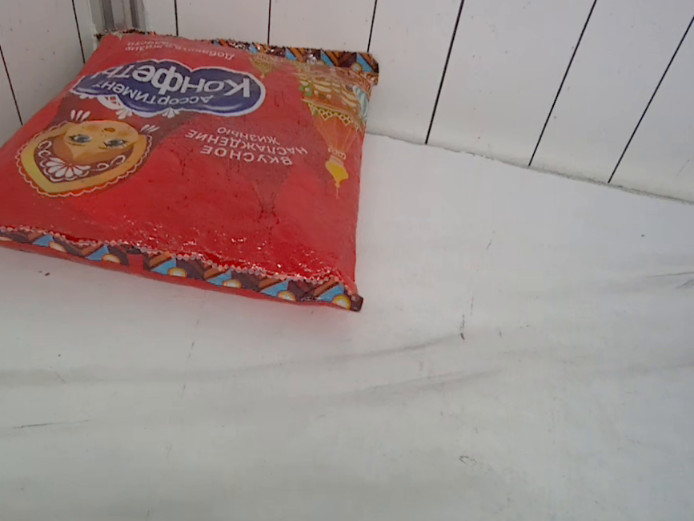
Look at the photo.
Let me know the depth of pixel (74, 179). Maybe 24.9 cm.
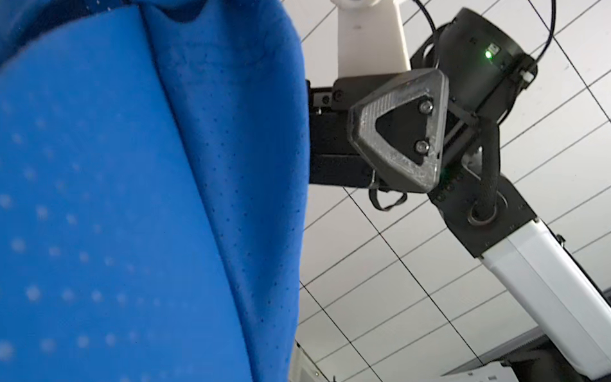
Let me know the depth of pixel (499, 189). Maybe 36.7 cm.
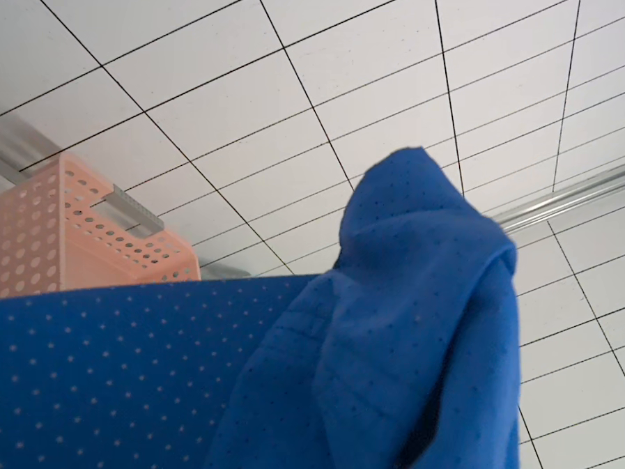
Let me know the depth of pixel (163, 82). Maybe 50.1 cm.
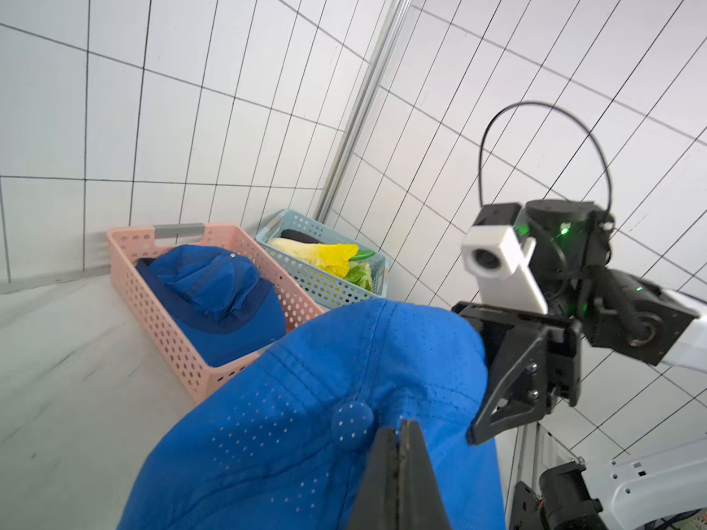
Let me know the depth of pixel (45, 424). Maybe 34.7 cm.
